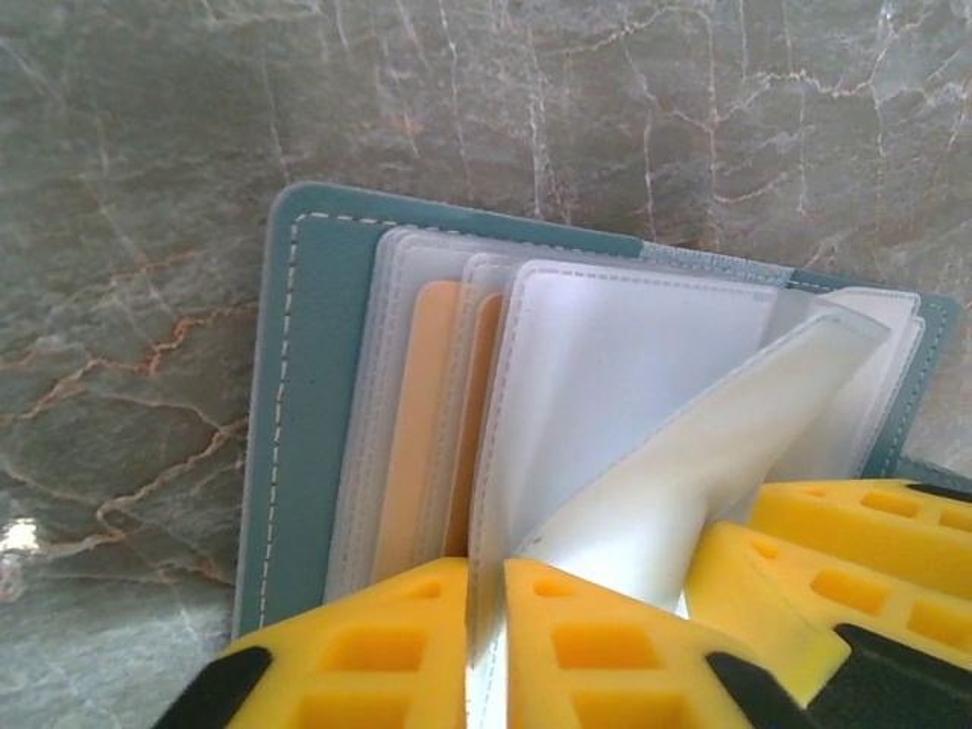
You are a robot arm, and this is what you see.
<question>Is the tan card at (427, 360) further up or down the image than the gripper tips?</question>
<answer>Up.</answer>
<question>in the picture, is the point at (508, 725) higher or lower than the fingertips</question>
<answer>Lower.</answer>
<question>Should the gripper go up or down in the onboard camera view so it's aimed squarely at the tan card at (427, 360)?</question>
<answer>Up.</answer>
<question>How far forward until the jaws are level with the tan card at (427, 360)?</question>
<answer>0.7 cm.</answer>
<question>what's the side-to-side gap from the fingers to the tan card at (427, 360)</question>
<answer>0.8 cm left.</answer>
